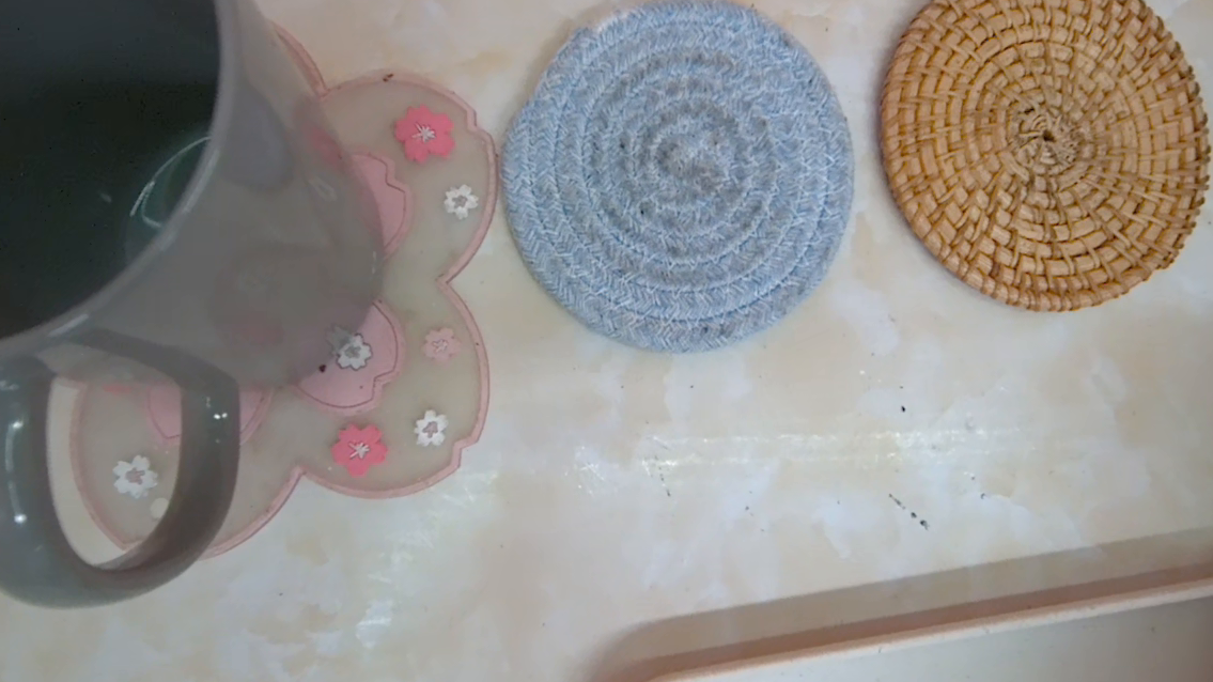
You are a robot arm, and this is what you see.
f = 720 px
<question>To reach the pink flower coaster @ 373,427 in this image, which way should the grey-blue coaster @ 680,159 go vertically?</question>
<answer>down</answer>
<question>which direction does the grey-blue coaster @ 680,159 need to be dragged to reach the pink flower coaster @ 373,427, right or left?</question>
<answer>left</answer>
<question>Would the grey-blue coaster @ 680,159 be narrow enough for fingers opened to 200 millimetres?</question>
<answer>Yes.</answer>
